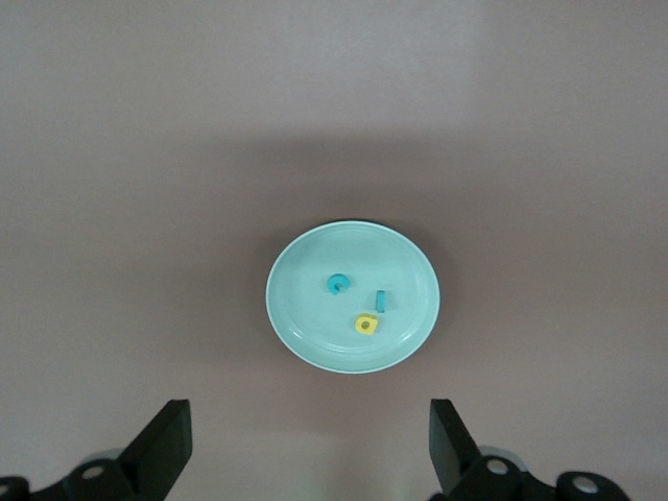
1. please estimate depth for the green plate @ column 303, row 313
(Unit: mm)
493 millimetres
2. how far away is the surface at column 121, row 360 from the camera in this shot
(Unit: mm)
542 millimetres
3. What distance separates the surface at column 2, row 252 from the camera? (Unit: mm)
486 millimetres
4. Of the surface at column 110, row 68 and the surface at column 283, row 425, which sits deeper in the scene?
The surface at column 283, row 425
5. Estimate depth: the surface at column 10, row 240. (Unit: mm)
480 millimetres
6. At what distance from the camera does the surface at column 389, row 159 appear? (Unit: mm)
425 millimetres
